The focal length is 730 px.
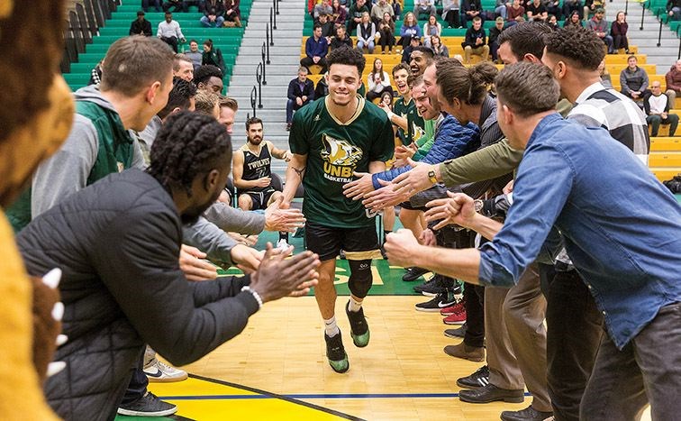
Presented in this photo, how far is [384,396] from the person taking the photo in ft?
14.9

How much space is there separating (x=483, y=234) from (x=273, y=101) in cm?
1235

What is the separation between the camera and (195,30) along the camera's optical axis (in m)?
17.1

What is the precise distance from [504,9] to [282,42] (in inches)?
216

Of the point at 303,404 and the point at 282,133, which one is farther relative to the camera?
the point at 282,133

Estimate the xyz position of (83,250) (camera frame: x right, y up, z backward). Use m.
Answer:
(-0.71, -0.11, -2.04)

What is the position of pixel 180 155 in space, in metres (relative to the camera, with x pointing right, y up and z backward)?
(-0.47, 0.16, -2.15)

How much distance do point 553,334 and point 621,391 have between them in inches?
25.3

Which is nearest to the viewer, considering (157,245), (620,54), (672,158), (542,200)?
(157,245)

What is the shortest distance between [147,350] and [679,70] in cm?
1372

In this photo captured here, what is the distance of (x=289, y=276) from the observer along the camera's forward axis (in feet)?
7.75

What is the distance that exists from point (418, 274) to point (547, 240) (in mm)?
4110

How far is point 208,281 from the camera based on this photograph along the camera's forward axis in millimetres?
2541

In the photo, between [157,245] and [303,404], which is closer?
[157,245]

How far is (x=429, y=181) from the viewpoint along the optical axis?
416cm

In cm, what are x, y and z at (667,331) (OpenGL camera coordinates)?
(111, -41, -248)

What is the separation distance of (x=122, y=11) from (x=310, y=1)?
479cm

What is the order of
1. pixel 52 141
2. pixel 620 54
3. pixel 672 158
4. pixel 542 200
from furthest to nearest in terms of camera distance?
pixel 620 54
pixel 672 158
pixel 542 200
pixel 52 141

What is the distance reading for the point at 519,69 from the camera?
2773mm

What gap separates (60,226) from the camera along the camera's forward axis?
6.79 ft

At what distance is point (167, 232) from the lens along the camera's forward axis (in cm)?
205

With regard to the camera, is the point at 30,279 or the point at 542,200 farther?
the point at 542,200

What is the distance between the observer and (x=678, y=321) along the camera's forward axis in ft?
8.14
